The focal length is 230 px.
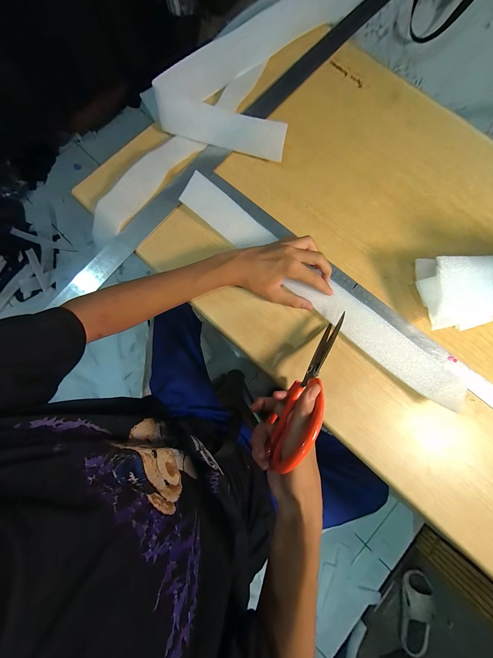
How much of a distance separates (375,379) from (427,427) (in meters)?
0.092

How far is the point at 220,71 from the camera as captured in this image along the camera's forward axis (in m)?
0.385

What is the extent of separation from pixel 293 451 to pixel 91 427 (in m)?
0.231

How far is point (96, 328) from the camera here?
11.88 inches

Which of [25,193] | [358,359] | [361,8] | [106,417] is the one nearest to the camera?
[106,417]

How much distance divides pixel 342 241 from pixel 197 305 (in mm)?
249

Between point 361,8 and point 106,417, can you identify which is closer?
point 106,417

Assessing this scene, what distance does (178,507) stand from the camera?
233 millimetres

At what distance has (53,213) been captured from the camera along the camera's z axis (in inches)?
47.72

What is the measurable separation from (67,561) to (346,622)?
55.13 inches

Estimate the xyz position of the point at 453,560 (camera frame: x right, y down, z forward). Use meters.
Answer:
(0.772, 0.866, 0.846)

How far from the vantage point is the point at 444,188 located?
1.254 feet

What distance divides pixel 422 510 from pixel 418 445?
0.077 meters

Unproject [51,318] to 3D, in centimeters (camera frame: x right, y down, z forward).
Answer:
(-23.2, -1.2, 26.9)

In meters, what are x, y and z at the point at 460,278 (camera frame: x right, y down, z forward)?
(0.277, -0.065, 0.293)

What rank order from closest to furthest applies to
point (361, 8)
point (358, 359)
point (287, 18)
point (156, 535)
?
1. point (156, 535)
2. point (358, 359)
3. point (287, 18)
4. point (361, 8)

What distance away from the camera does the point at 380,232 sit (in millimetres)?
361

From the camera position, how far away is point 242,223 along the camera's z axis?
352 mm

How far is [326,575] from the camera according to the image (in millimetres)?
923

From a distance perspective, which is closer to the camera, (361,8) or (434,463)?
(434,463)

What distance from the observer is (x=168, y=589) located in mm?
160

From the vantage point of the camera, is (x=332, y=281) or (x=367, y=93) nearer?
(x=332, y=281)

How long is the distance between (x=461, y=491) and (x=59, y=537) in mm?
441
